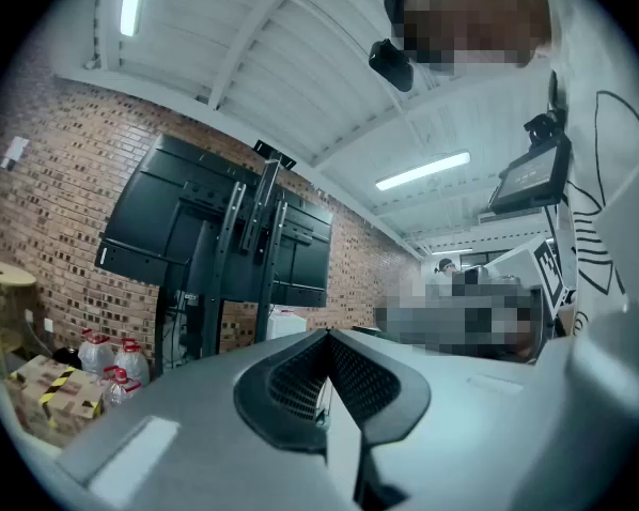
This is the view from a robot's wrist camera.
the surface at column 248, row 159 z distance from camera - 1428 millimeters.
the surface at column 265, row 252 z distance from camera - 762 millimeters.
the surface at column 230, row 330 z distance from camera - 1190 millimeters.
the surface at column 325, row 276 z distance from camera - 1037 millimeters.
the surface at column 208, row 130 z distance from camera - 1143 millimeters.
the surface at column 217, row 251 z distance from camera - 543 millimeters.
